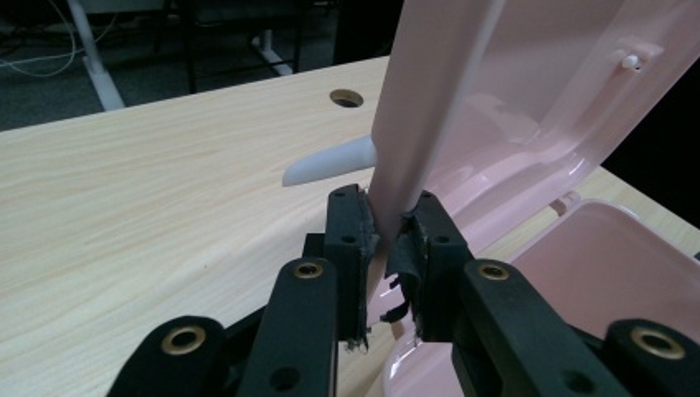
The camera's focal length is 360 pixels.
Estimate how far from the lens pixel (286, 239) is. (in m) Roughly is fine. About 0.33 meters.
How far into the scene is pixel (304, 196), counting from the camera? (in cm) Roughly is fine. About 37 centimeters.
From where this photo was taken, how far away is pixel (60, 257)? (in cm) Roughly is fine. About 28 centimeters.
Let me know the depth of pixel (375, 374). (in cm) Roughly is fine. About 26 centimeters.
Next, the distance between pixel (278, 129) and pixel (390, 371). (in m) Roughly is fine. About 0.35 meters.
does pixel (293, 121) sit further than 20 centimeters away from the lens Yes.
